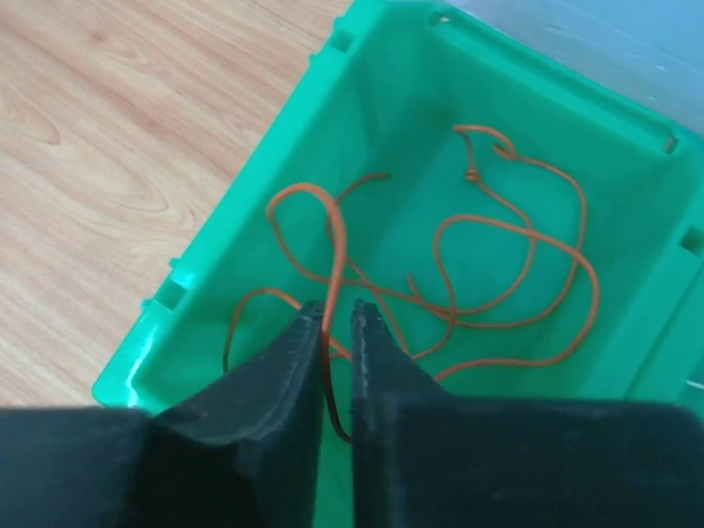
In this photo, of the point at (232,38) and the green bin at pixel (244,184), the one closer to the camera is the green bin at pixel (244,184).
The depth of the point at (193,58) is 25 centimetres.
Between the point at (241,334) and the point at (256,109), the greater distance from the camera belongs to the point at (256,109).
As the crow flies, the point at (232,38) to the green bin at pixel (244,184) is 13 centimetres.
